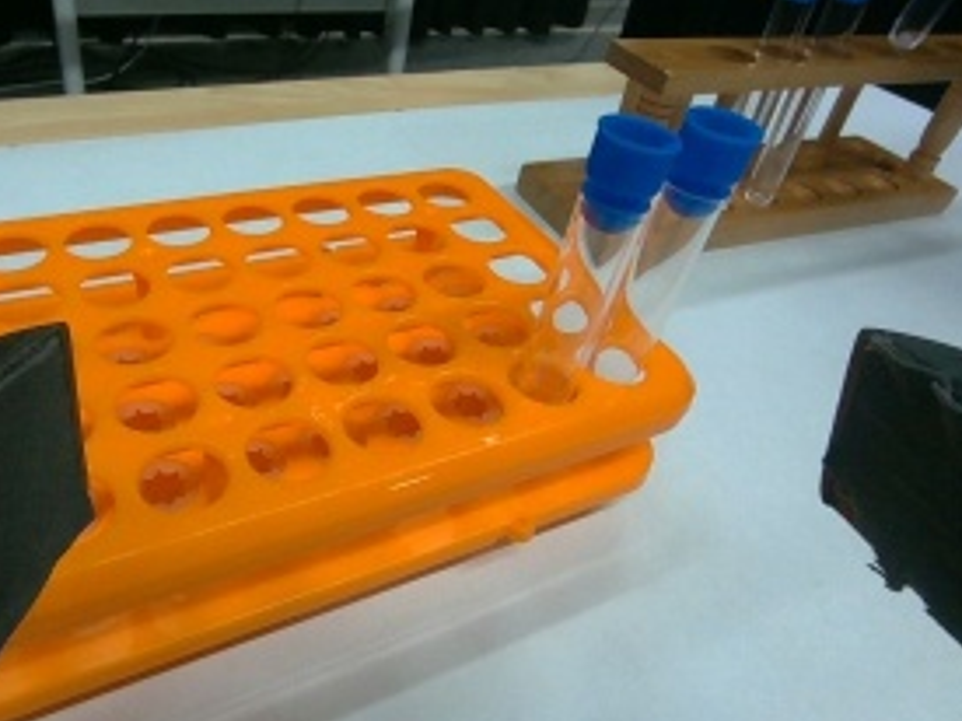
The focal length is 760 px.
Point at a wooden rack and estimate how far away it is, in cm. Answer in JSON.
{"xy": [851, 187], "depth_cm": 39.2}
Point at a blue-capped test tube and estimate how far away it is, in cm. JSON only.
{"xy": [634, 145], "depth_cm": 14.3}
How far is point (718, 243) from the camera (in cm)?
34.8
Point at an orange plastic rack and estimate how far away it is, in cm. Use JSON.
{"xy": [323, 449], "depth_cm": 16.6}
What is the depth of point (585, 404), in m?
0.19
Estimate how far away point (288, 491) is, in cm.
15.4
